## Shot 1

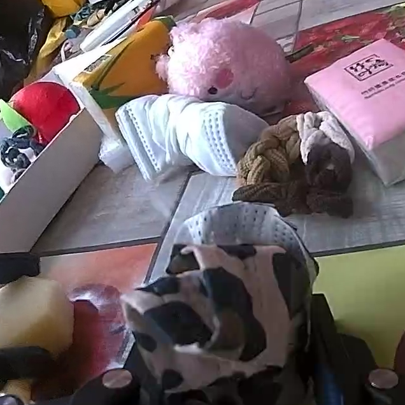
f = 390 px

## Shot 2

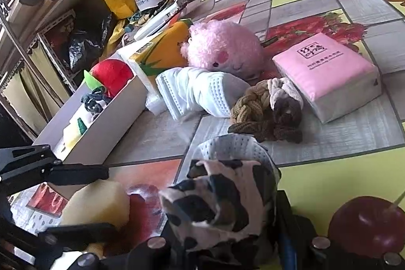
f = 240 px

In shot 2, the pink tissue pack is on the right.
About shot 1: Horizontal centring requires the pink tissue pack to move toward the left.
